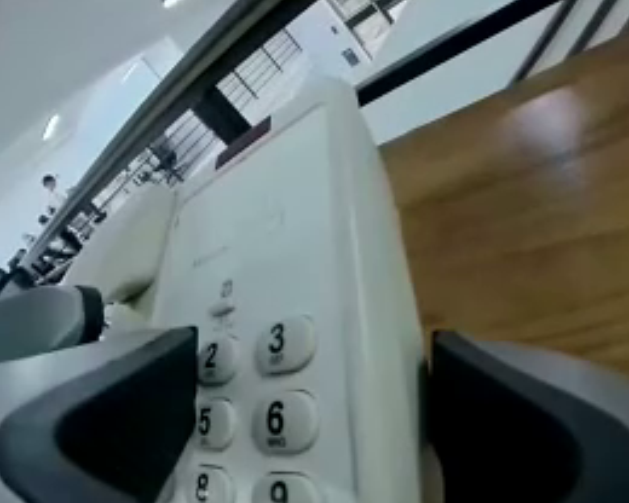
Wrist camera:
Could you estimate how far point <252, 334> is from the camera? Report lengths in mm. 100 mm.
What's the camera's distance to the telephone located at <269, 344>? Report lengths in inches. 3.7 in.
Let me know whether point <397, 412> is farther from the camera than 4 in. Nope.
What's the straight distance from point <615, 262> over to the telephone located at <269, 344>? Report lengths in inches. 9.5 in.
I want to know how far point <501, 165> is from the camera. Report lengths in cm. 34.6 cm.
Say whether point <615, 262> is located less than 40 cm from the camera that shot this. Yep.
